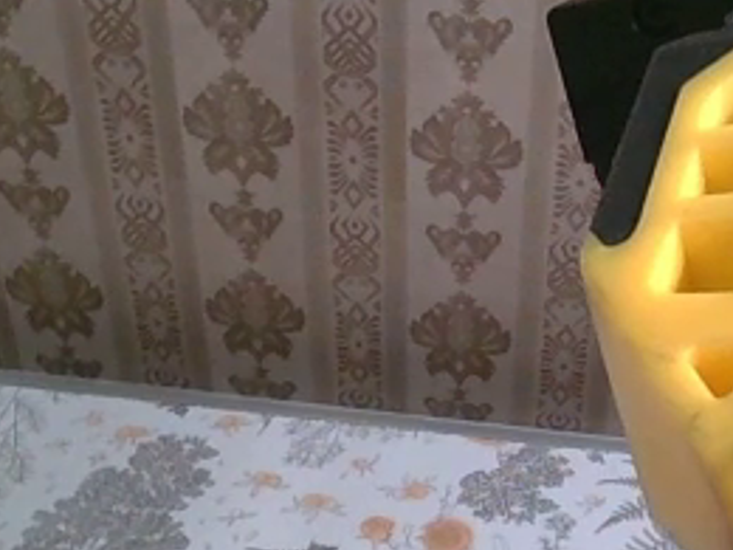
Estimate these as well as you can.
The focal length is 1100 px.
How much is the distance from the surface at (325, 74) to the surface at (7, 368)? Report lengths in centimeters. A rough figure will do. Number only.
35
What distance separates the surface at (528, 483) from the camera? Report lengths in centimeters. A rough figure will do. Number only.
64
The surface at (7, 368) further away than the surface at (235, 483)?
yes
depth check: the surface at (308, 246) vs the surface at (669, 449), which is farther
surface at (308, 246)
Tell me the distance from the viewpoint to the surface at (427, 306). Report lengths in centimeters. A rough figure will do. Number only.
74
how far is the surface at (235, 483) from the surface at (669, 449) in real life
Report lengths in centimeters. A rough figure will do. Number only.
58
